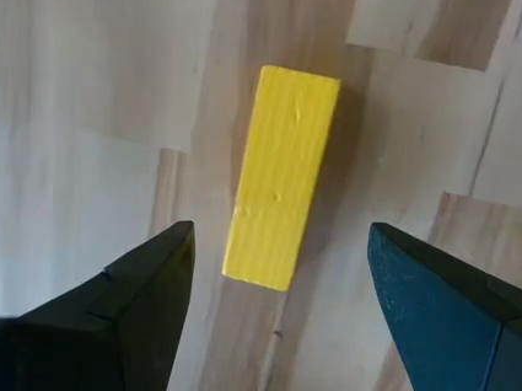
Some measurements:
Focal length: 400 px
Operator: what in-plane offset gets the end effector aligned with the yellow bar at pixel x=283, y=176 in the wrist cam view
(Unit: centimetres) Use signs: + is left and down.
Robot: [0.1, -1.2]
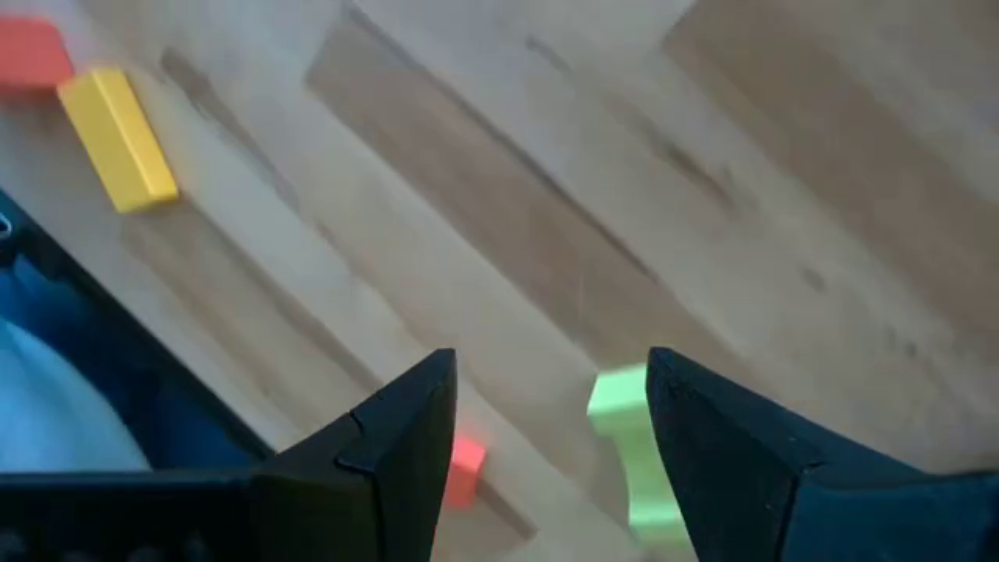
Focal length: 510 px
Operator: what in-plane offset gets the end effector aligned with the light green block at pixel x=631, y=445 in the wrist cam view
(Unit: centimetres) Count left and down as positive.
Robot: [-3.6, 7.2]
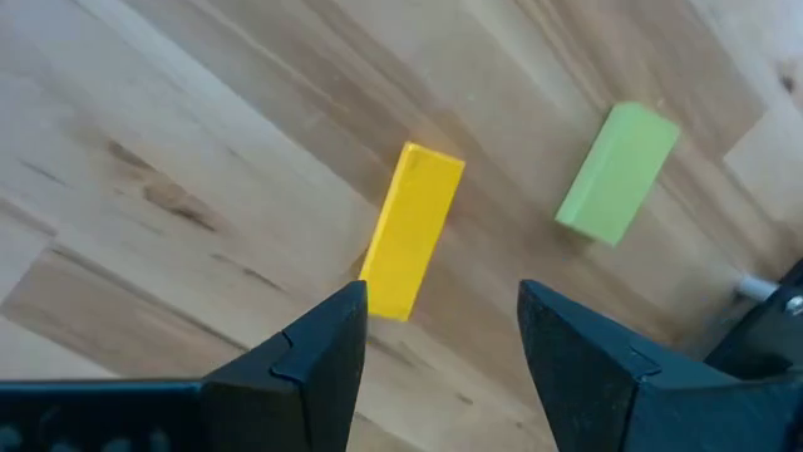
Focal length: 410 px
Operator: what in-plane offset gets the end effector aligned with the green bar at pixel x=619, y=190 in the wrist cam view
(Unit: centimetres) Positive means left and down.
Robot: [-8.7, -0.5]
